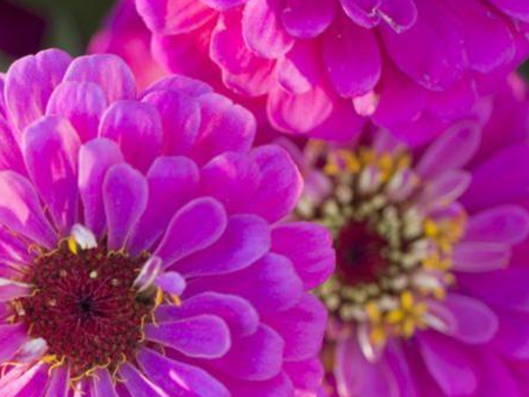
(1) How much distance separates the camera from the dark red flower center at (86, 307)? (in inches) Return JSON.
Solution: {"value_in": 13.3}
(2) Find the depth of the spot at pixel (211, 53). (in inches) Return JSON.
Solution: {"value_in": 13.2}
(3) Does the spot at pixel (12, 176) lie beyond 7 inches of the camera? Return JSON.
Solution: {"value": true}
(4) Please report the distance between the lens and the spot at pixel (339, 74). (in inches) Return JSON.
Solution: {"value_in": 13.2}
(5) the depth at the spot at pixel (264, 290)? (in inches) Return JSON.
Solution: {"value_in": 13.2}
